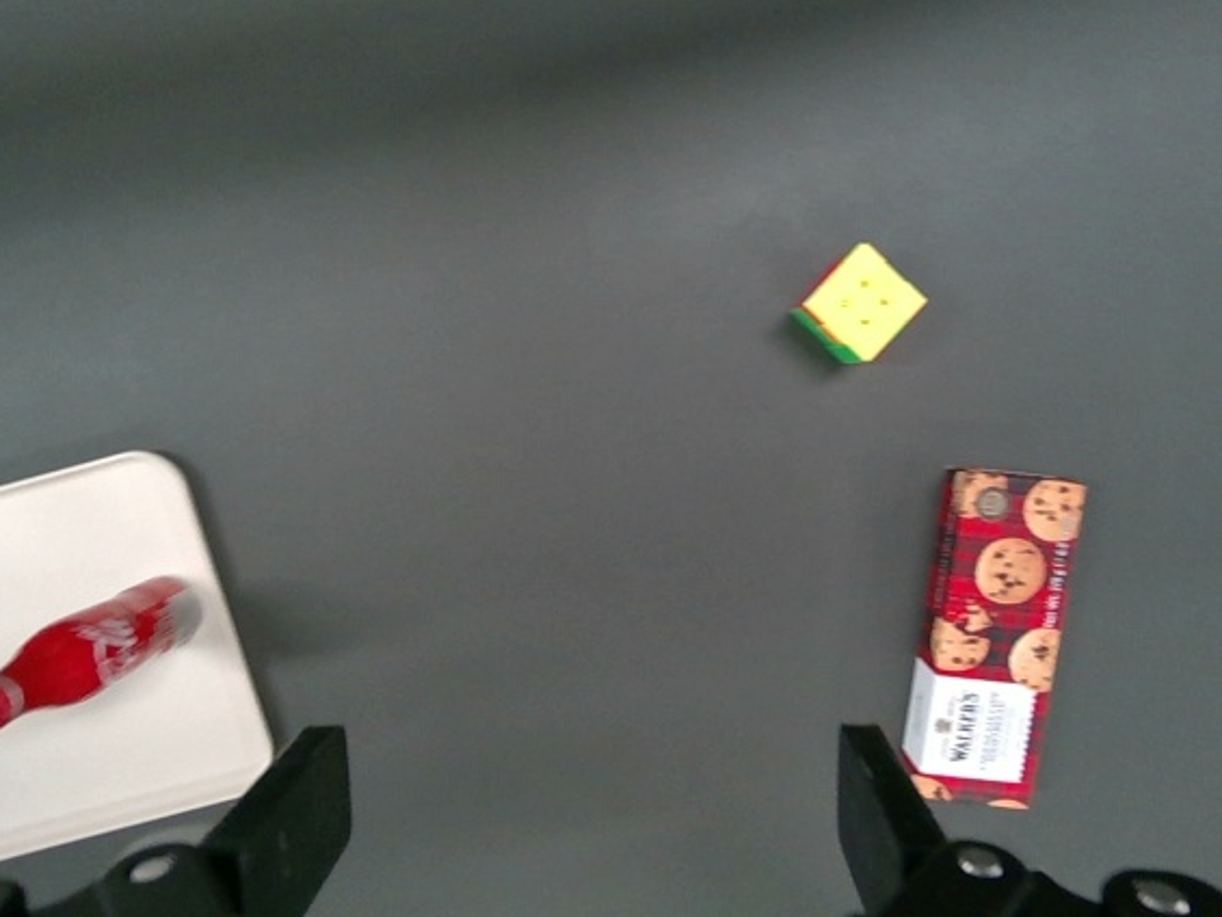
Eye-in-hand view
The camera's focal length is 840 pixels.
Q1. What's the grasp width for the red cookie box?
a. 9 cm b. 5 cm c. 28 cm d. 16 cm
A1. a

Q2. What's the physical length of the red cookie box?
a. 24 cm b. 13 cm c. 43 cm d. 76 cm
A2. a

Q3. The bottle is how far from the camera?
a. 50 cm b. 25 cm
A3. a

